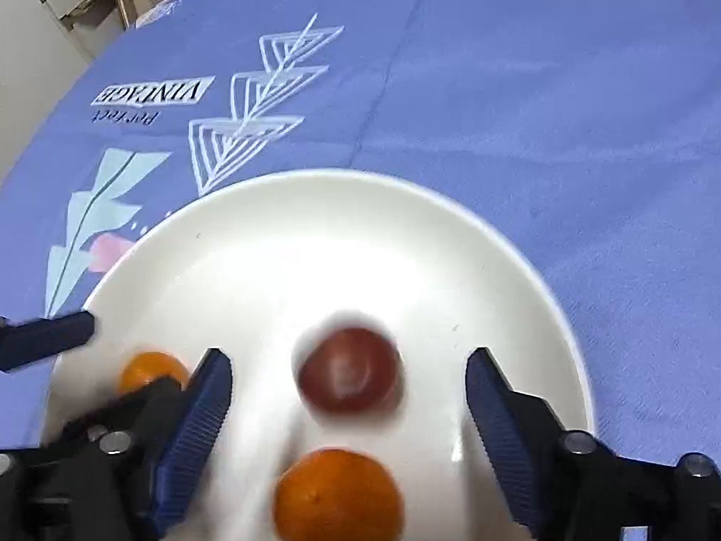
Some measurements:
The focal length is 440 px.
- How much is the width of the blurred plum?
- Best guess: 4.0 centimetres.
- So which is further, the plate or the blurred plum?
- My answer is the plate.
- Of the blue-clothed tabletop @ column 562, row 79 and the larger orange, which has the smaller depth?
- the larger orange
